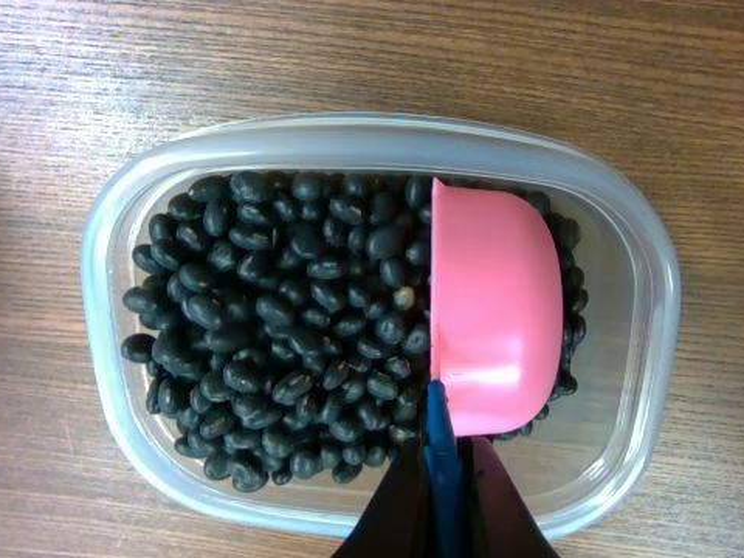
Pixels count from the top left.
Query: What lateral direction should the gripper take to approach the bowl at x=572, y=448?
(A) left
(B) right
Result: B
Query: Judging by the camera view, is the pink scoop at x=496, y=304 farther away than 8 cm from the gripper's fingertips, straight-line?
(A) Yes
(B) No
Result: B
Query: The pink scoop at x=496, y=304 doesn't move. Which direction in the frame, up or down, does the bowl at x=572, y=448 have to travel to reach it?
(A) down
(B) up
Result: B
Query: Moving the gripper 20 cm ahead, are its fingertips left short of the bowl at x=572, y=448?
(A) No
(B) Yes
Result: A
